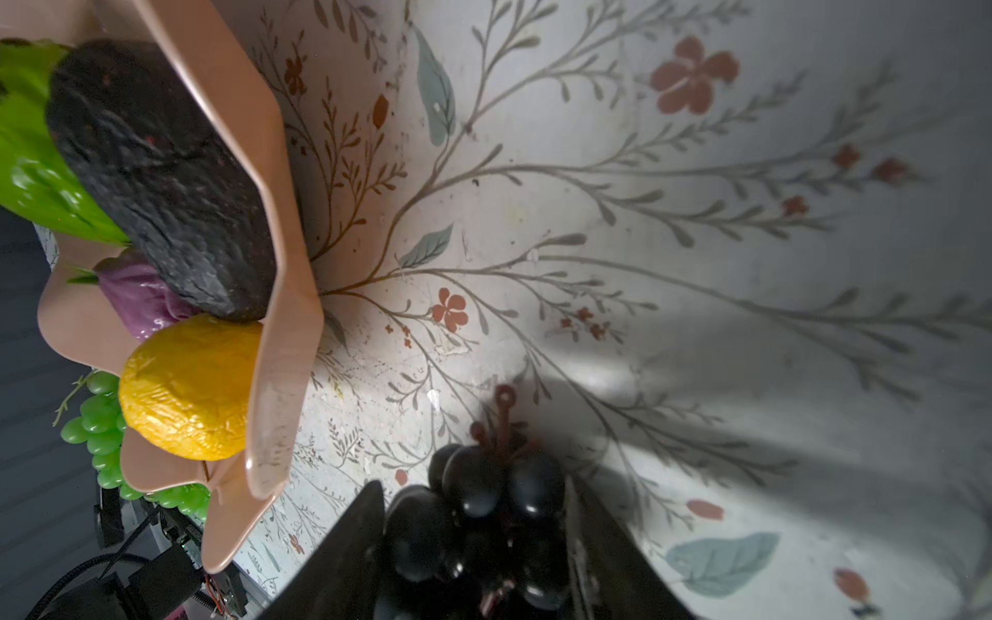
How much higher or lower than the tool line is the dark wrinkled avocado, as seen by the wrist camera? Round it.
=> up 8 centimetres
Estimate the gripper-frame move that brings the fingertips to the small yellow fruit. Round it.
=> left 10 centimetres, up 1 centimetre, forward 3 centimetres
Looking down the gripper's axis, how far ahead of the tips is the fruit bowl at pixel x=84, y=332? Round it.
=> about 11 centimetres
